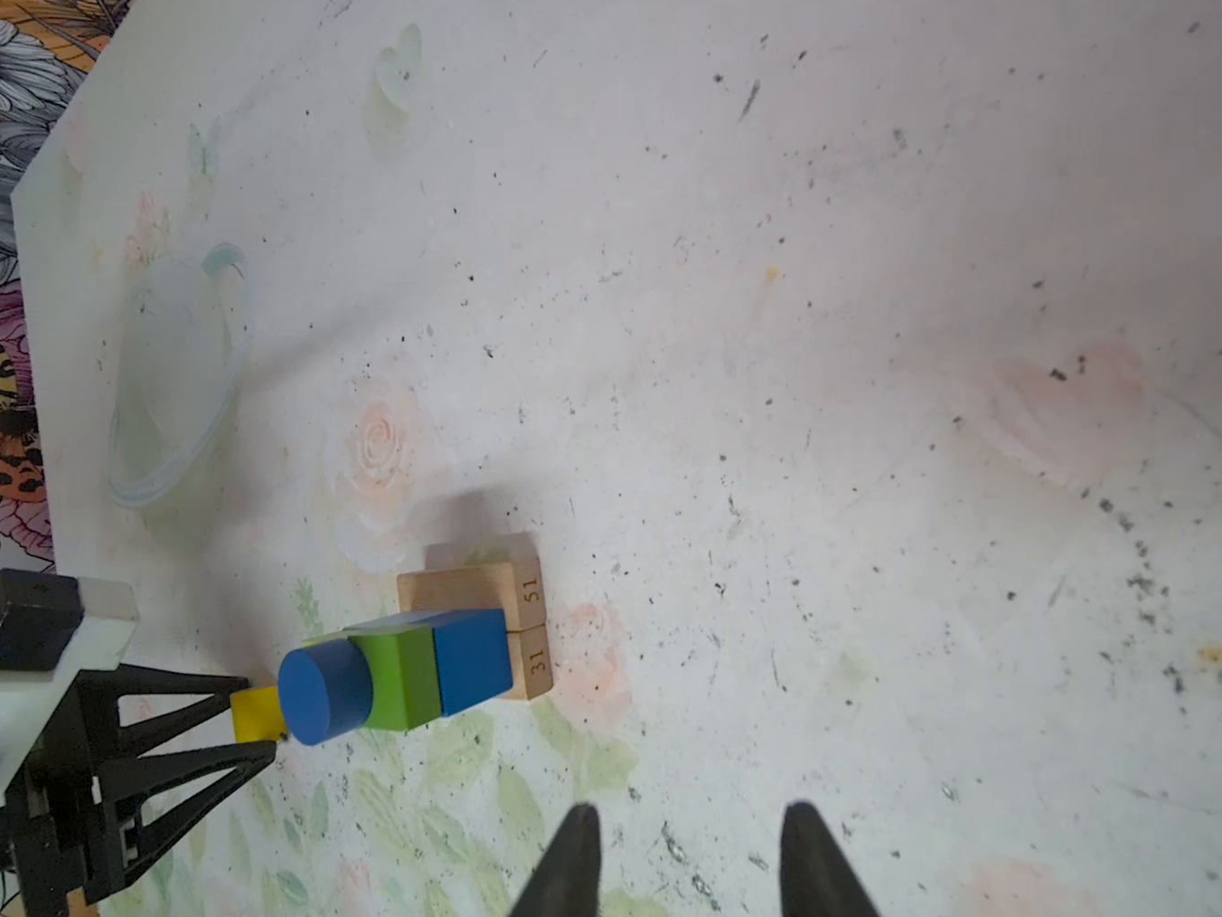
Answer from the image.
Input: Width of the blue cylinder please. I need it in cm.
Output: 3.1 cm.
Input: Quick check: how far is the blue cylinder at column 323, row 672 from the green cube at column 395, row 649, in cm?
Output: 2.3 cm.
